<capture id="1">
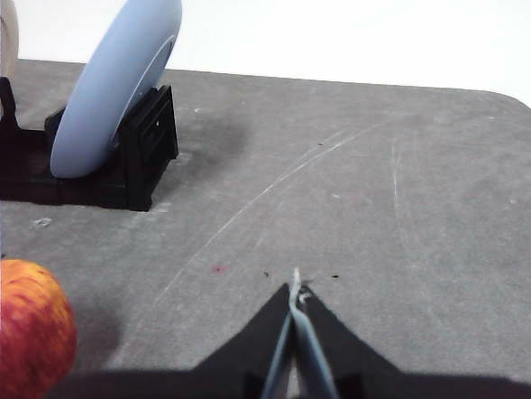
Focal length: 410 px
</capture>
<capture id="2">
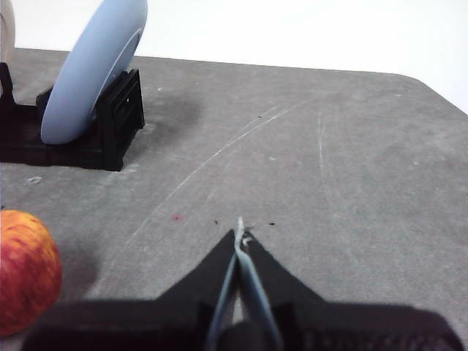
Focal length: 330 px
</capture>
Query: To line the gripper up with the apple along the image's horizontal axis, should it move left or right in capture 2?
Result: left
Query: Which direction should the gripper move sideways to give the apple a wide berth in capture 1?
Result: right
